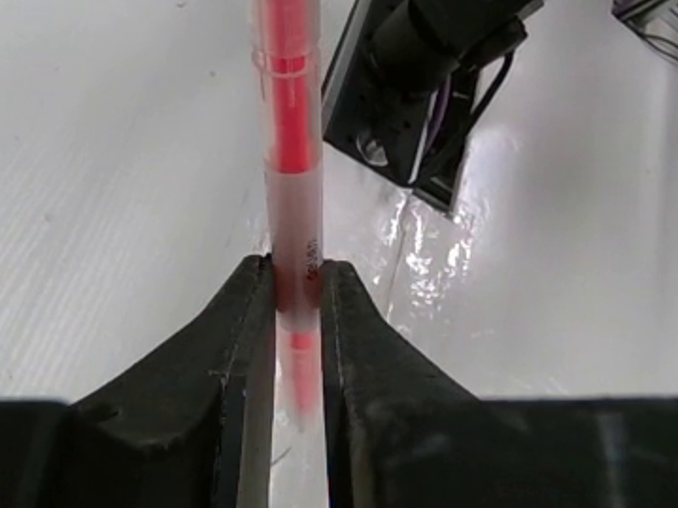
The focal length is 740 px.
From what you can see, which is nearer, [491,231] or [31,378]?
[31,378]

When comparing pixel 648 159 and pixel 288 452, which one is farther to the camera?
pixel 648 159

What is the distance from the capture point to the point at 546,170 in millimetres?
623

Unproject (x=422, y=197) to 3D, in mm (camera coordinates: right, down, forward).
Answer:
(61, -42, 539)

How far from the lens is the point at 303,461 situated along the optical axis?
1.397ft

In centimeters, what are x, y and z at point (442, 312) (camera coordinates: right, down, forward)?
(7.2, 4.0, 51.6)

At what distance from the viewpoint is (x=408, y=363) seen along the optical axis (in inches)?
3.61

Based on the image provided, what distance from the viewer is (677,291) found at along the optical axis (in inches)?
26.05

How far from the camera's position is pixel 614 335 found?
0.60 m

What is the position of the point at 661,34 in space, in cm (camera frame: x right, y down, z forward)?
(35.3, -23.9, 78.8)

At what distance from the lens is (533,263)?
57.8 centimetres

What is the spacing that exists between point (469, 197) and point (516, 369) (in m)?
0.13

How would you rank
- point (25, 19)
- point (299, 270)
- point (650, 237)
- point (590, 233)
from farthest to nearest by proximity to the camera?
point (650, 237) > point (590, 233) > point (25, 19) > point (299, 270)

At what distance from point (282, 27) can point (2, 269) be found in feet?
1.04

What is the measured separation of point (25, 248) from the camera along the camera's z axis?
0.38 metres

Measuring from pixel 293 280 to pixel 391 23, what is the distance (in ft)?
1.36

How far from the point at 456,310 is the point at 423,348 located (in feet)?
0.14

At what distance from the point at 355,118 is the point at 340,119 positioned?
1.4 cm

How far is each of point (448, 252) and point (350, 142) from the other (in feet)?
0.35

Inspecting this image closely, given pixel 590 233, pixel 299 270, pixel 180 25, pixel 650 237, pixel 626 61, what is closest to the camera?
pixel 299 270

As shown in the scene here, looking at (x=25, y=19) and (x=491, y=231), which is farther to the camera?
(x=491, y=231)

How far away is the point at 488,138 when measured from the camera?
59.8cm

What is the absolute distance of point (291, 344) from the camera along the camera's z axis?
0.15 meters
